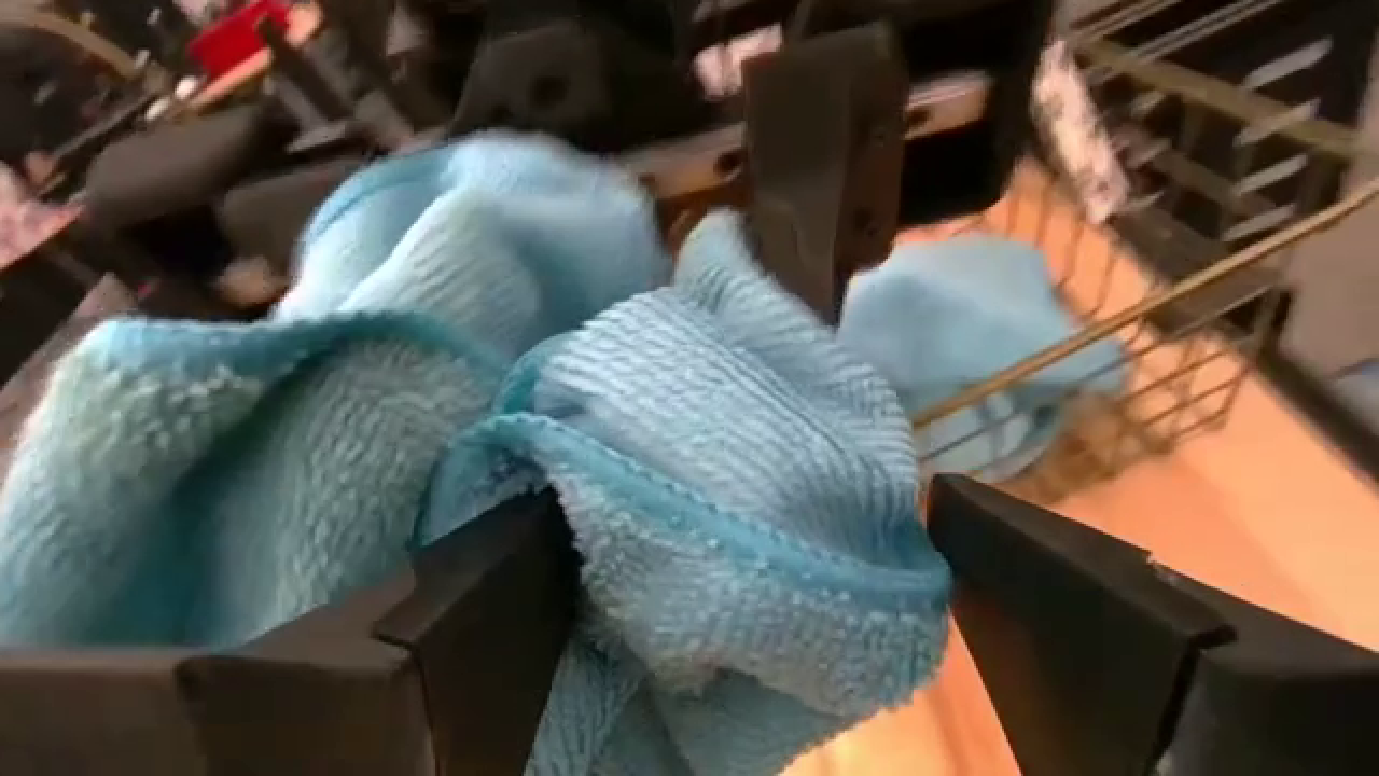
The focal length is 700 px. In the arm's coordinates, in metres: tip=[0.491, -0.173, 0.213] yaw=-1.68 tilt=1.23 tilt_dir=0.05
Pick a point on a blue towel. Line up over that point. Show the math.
Blue towel: pixel (712, 496)
Going straight down, the gripper lands at: (759, 516)
Gap right in the image ≈ -0.001 m
Gap up in the image ≈ -0.011 m (measured in the arm's xy plane; from this camera angle, the point appears above the landing spot)
Image right, in the arm's axes = (cos(yaw), sin(yaw)) = (cos(-1.68), sin(-1.68)) = (-0.109, -0.994)
Image up, in the arm's axes = (-sin(yaw), cos(yaw)) = (0.994, -0.109)
Move = gap right × image right + gap up × image up = -0.001 × (-0.109, -0.994) + (-0.011) × (0.994, -0.109) = (-0.011, 0.002) m
Goal = tip + move = (0.491, -0.173) + (-0.011, 0.002) = (0.480, -0.171) m
Distance to move = √((-0.011)² + 0.002²) = 0.011 m
Lined up already (within 0.02 m)? 0.011 < 0.02, so yes
